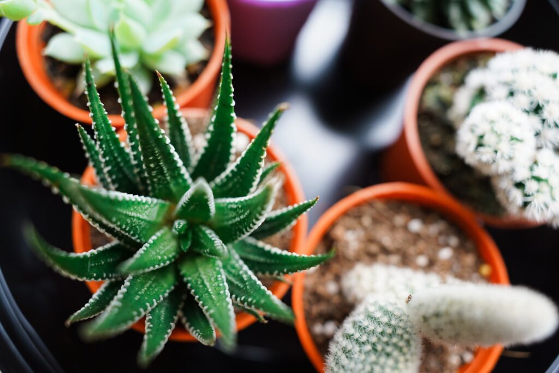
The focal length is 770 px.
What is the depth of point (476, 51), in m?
0.262
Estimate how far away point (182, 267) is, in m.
0.183
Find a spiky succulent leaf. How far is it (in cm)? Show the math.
Pixel: (129, 114)
Edge pixels: (112, 33), (143, 189)
Size in pixels = √((143 − 112)² + (189 − 33)²) = 159 px
Real size ≈ 3.7 cm
Depth = focal length × real size ÷ size in pixels = 770 × 3.7 ÷ 159 = 17.9 cm
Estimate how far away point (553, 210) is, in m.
0.220
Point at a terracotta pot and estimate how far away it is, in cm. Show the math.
Pixel: (288, 189)
Edge pixels: (75, 251), (303, 199)
Size in pixels = √((303 − 75)² + (251 − 199)²) = 234 px
Real size ≈ 6.9 cm
Depth = focal length × real size ÷ size in pixels = 770 × 6.9 ÷ 234 = 22.7 cm
